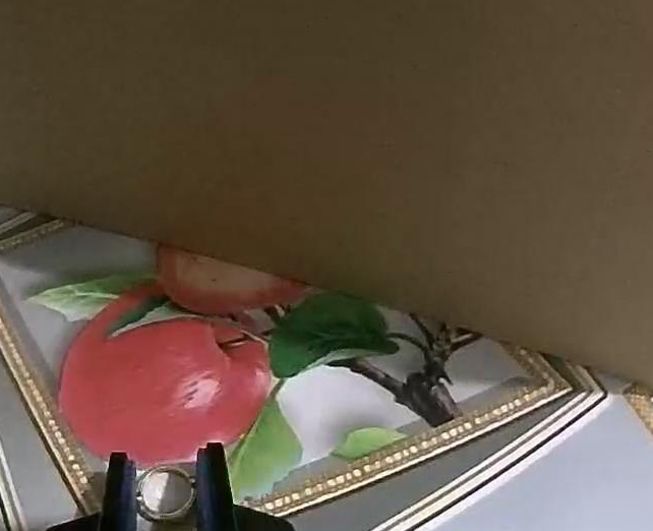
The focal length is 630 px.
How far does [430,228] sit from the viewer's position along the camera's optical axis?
125mm

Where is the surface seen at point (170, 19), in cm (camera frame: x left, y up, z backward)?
(2.5, 4.4, -10.1)

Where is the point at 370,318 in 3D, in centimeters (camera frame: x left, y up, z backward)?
(-1.1, -1.3, -15.1)

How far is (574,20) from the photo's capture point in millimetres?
79

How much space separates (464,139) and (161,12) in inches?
2.22

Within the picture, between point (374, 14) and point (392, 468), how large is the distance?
0.089 meters

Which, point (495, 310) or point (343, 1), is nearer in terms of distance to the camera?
point (343, 1)

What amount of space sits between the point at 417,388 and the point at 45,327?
0.312 feet

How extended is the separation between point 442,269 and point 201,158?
0.186 ft

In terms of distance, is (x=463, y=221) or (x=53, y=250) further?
(x=53, y=250)

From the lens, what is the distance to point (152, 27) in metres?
0.104

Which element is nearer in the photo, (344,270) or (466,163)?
(466,163)

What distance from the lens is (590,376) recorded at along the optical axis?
0.464 ft

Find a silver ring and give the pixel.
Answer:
(166, 496)

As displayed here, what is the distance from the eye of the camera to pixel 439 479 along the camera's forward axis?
0.127m

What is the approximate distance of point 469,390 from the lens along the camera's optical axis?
0.458 ft

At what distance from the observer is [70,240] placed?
0.169 m

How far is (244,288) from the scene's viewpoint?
0.514 feet
